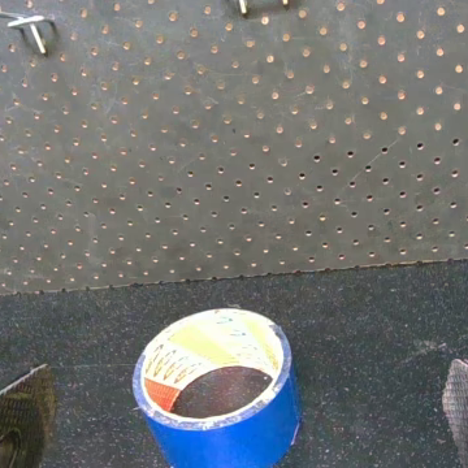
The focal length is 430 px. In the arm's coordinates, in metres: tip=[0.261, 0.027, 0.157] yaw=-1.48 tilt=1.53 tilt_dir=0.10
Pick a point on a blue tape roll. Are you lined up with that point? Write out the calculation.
Blue tape roll: pixel (220, 382)
Going straight down, the gripper lands: below the picture
Gap right in the picture ≈ -0.049 m
Gap up in the picture ≈ 0.131 m
Picture right, in the arm's axes = (cos(yaw), sin(yaw)) = (cos(-1.48), sin(-1.48)) = (0.091, -0.996)
Picture up, in the arm's axes = (-sin(yaw), cos(yaw)) = (0.996, 0.091)
Move = gap right × picture right + gap up × picture up = -0.049 × (0.091, -0.996) + 0.131 × (0.996, 0.091) = (0.126, 0.061) m
Goal = tip + move = (0.261, 0.027) + (0.126, 0.061) = (0.387, 0.088) m
Distance to move = √(0.126² + 0.061²) = 0.140 m
Lined up (within 0.02 m)? 0.140 ≥ 0.02, so no
